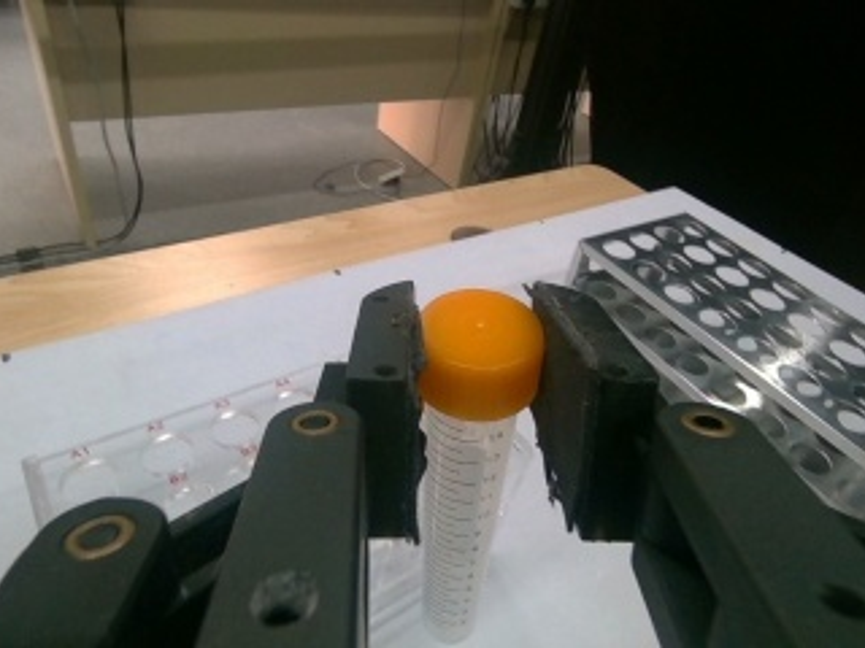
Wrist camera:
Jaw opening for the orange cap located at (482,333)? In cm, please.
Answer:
about 1.8 centimeters
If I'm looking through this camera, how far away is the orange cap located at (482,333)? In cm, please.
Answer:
about 9.6 centimeters
